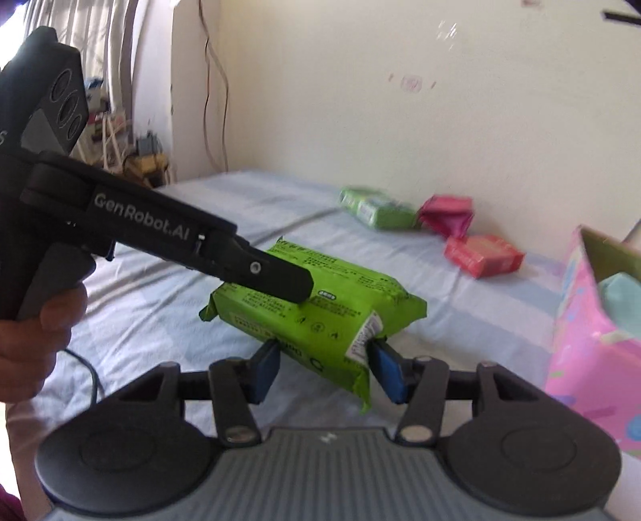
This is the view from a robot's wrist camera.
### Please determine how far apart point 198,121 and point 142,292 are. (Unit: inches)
Somewhere around 27.2 inches.

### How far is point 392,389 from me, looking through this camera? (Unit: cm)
9.8 centimeters or so.

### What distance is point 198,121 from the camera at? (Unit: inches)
I'd say 27.8 inches.

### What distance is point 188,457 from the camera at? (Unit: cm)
Looks like 4.5 centimeters.

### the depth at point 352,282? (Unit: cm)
Looks like 14.3 centimeters.

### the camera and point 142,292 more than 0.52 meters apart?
No.

